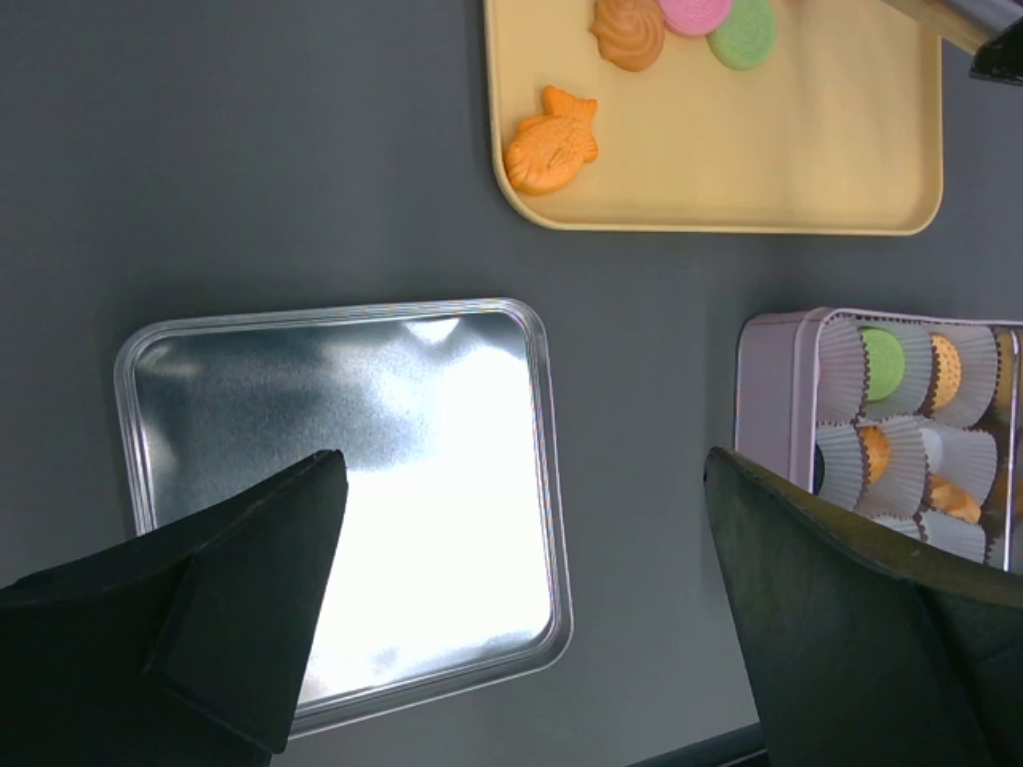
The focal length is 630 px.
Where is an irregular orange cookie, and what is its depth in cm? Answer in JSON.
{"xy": [627, 27], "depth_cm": 31.2}
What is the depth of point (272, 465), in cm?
27.2
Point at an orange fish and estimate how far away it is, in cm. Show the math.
Pixel: (549, 151)
Endpoints: (518, 126), (591, 162)
Span in pixels = sqrt((591 - 518)**2 + (162 - 126)**2) = 81 px
Real span ~ 4.0 cm
Distance = focal length * real span / span in pixels = 630 * 4.0 / 81 = 31.1 cm
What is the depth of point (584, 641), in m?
0.335
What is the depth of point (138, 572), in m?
0.077
